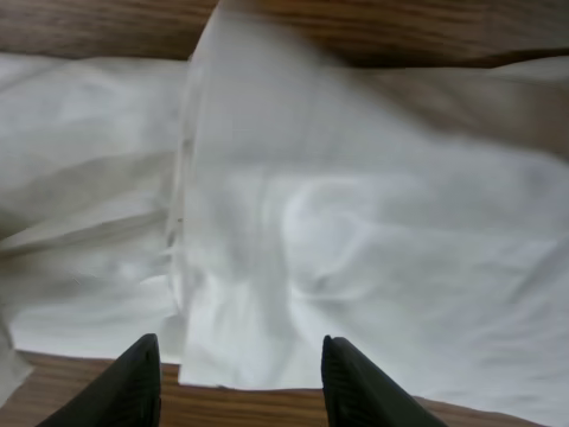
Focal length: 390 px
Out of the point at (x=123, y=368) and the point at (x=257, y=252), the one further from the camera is the point at (x=257, y=252).
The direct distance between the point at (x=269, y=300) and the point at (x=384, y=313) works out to 5 cm.
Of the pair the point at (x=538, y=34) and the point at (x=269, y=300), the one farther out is the point at (x=269, y=300).
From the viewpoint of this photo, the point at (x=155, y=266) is 16 cm away.
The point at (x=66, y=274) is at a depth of 16 cm.
